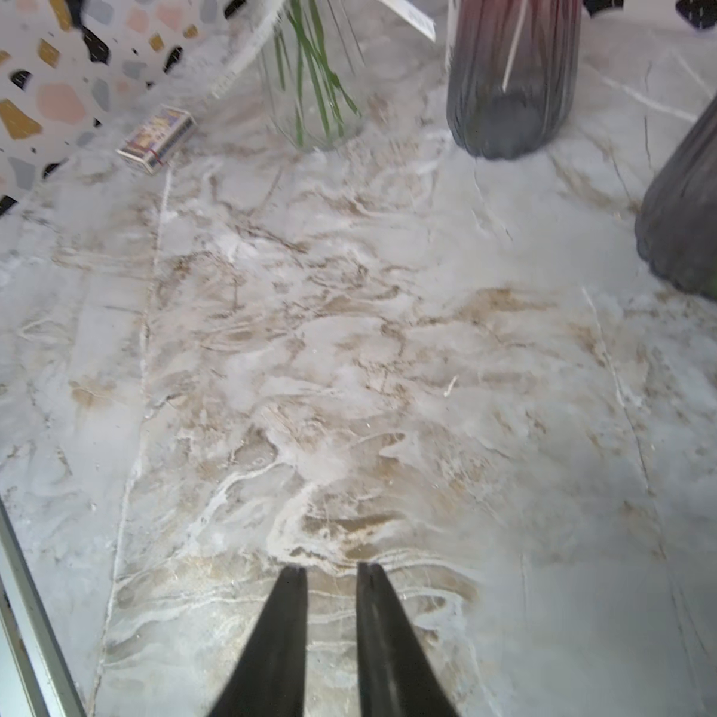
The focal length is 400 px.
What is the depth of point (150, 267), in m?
0.427
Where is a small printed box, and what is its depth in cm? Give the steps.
Position in the image: (155, 139)
Endpoints: (135, 163), (177, 109)
Span in the image = sqrt((177 - 135)^2 + (163 - 109)^2) = 68 px
Actual span: about 9.0 cm
Distance = focal length * actual span / span in the image = 400 * 9.0 / 68 = 52.9 cm
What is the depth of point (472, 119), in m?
0.342
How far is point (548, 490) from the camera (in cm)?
24.2
